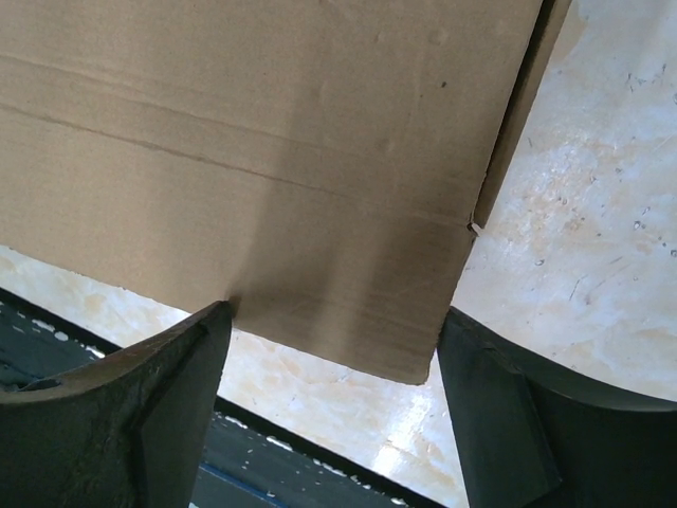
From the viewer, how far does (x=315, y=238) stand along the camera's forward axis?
0.135 m

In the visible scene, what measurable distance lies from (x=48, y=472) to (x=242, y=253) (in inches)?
3.54

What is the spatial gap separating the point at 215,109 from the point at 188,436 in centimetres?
9.7

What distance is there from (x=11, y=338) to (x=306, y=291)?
12.95 inches

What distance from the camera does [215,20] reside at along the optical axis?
12.4 centimetres

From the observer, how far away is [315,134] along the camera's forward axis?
129mm

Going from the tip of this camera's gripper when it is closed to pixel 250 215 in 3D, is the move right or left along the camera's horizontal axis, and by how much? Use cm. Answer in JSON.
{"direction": "left", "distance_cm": 2.6}

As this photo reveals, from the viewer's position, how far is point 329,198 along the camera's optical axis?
0.132m

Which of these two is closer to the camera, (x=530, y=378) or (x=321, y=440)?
(x=530, y=378)

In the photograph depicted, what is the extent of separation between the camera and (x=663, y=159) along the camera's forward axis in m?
0.169

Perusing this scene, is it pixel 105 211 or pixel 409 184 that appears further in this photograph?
pixel 105 211

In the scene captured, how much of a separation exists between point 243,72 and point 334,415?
22.3 cm

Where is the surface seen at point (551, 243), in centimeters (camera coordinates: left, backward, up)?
(-10.1, -19.5, 0.6)

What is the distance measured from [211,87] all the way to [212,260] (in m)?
0.057

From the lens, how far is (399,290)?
5.24 inches

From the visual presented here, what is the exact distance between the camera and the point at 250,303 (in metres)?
0.146

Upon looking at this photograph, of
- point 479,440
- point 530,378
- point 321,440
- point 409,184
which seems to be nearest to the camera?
point 530,378

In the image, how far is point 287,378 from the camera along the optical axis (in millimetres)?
275

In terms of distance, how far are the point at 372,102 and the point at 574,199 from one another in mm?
116

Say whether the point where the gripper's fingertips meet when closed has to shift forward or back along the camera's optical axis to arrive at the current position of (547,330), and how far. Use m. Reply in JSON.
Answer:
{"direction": "forward", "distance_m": 0.064}

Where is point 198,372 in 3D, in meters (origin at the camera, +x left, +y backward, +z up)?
(0.038, -0.112, -0.031)

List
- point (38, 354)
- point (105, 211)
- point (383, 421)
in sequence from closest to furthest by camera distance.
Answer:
point (105, 211)
point (383, 421)
point (38, 354)

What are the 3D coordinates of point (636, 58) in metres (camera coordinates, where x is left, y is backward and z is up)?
(-0.115, -0.159, 0.077)

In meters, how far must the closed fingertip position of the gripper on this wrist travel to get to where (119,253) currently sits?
0.081

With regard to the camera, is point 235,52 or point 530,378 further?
point 235,52

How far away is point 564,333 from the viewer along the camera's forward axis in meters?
0.211

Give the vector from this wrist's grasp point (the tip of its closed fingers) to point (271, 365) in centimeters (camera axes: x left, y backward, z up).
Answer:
(4.1, -12.5, -5.1)
